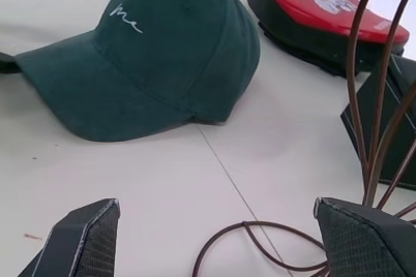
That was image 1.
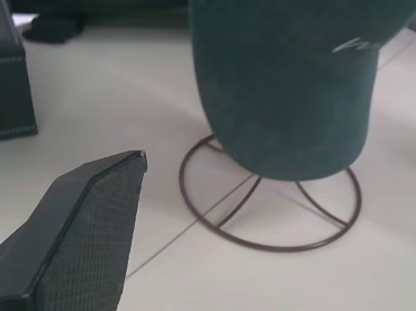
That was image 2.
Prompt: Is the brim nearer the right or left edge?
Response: Right.

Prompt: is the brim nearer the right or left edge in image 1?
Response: Left.

